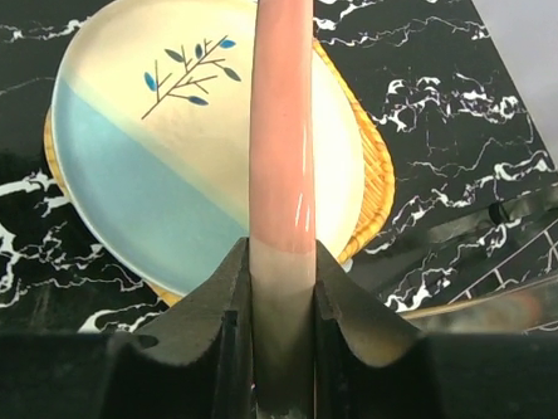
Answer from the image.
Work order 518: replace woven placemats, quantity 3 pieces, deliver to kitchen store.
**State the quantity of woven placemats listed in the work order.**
3 pieces

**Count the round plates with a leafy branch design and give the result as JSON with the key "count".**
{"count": 1}

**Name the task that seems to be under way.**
moving a long pink object with a gripper

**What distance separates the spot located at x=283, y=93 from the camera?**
roughly 12.0 centimeters

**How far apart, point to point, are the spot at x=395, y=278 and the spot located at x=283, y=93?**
roughly 31.1 centimeters

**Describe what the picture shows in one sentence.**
A dark gripper holds a long, glossy pink and pale object above a round cream and blue plate with a leafy branch design, on a black surface with white veins.

